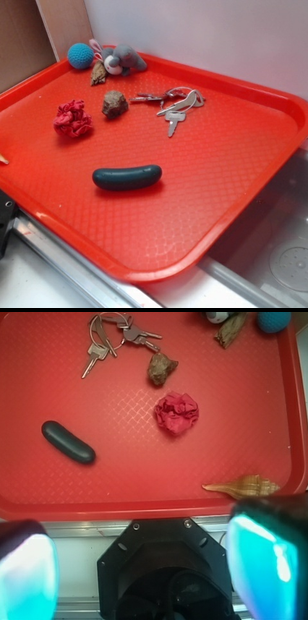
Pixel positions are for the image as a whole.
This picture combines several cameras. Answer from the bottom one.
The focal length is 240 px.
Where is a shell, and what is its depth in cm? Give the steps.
Pixel: (246, 485)
Edges: (214, 491), (274, 482)
Size in the image = sqrt((274 - 214)**2 + (491 - 482)**2) = 61 px
Real size ~ 6.8 cm
Distance from the camera = focal length * real size / size in the image = 240 * 6.8 / 61 = 26.8 cm
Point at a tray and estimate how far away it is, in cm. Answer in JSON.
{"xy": [142, 507], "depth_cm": 27.4}
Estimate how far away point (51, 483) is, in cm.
28.6
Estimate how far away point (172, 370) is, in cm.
30.1
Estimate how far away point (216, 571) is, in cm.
25.4
